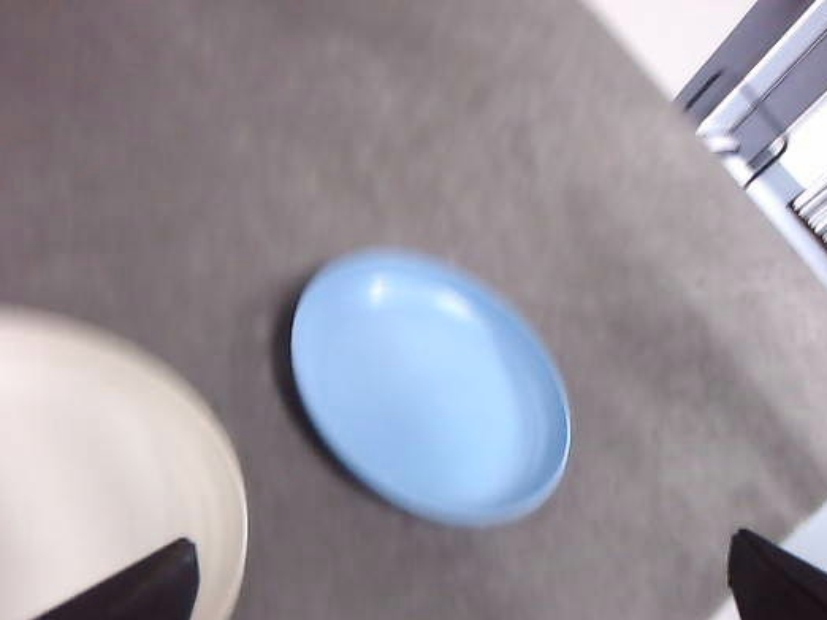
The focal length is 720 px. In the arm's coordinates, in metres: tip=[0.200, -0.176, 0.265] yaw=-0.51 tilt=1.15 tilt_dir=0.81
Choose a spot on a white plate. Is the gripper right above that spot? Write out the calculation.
White plate: pixel (76, 478)
Spot straight below the gripper: below the picture
Error right in the picture ≈ -0.080 m
Error up in the picture ≈ 0.131 m
Picture right, in the arm's axes = (cos(yaw), sin(yaw)) = (cos(-0.51), sin(-0.51)) = (0.873, -0.488)
Picture up, in the arm's axes = (-sin(yaw), cos(yaw)) = (0.488, 0.873)
Move = error right * picture right + error up * picture up = -0.080 * (0.873, -0.488) + 0.131 * (0.488, 0.873) = (-0.006, 0.153) m
Goal = tip + move = (0.200, -0.176) + (-0.006, 0.153) = (0.194, -0.023) m
Length of the move = sqrt((-0.006)^2 + 0.153^2) = 0.153 m
Lined up (within 0.02 m)? 0.153 >= 0.02, so no
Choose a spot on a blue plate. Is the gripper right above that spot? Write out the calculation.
Blue plate: pixel (426, 386)
Spot straight below the gripper: below the picture
Error right in the picture ≈ 0.094 m
Error up in the picture ≈ 0.258 m
Picture right, in the arm's axes = (cos(yaw), sin(yaw)) = (cos(-0.51), sin(-0.51)) = (0.873, -0.488)
Picture up, in the arm's axes = (-sin(yaw), cos(yaw)) = (0.488, 0.873)
Move = error right * picture right + error up * picture up = 0.094 * (0.873, -0.488) + 0.258 * (0.488, 0.873) = (0.208, 0.179) m
Goal = tip + move = (0.200, -0.176) + (0.208, 0.179) = (0.408, 0.003) m
Length of the move = sqrt(0.208^2 + 0.179^2) = 0.274 m
Lined up (within 0.02 m)? 0.274 >= 0.02, so no
